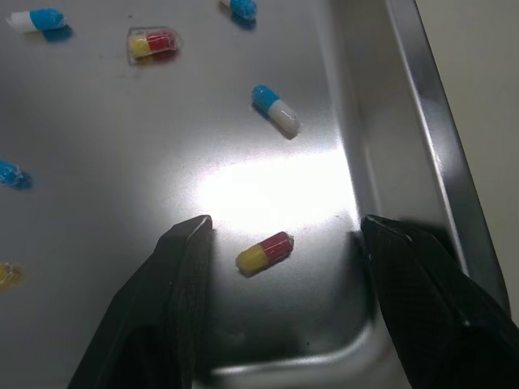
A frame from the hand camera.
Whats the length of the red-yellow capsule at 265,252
Probably 2.0 cm.
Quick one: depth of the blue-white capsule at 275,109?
It's 11.7 cm away.
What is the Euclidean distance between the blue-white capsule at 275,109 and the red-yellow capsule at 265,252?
The distance is about 5.2 cm.
